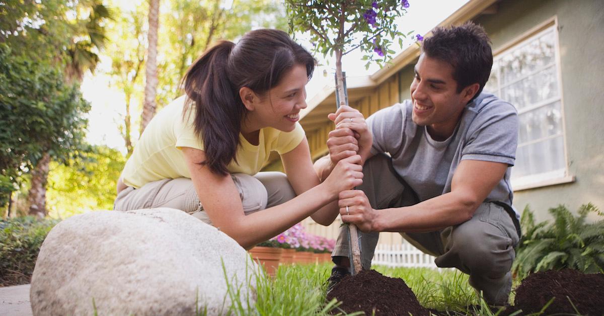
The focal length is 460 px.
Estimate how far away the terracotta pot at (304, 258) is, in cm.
710.2
